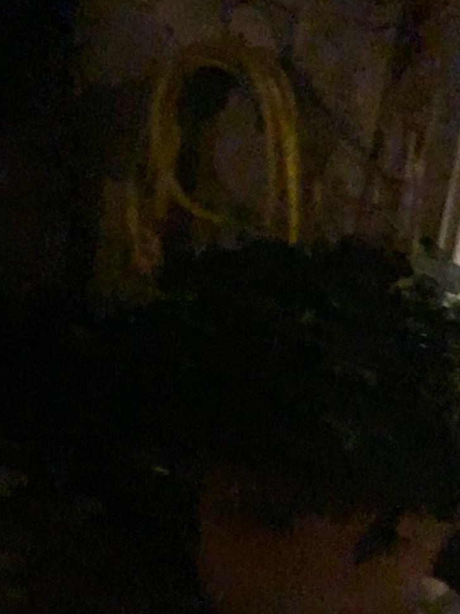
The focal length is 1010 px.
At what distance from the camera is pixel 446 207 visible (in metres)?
2.06

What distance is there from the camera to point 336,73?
202 centimetres

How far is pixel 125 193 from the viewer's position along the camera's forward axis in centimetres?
252

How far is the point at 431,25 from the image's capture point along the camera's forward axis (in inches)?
76.5

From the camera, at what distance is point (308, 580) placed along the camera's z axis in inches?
65.8

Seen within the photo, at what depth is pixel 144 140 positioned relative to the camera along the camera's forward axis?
7.99 ft

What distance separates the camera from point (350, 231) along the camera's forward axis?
2118 millimetres
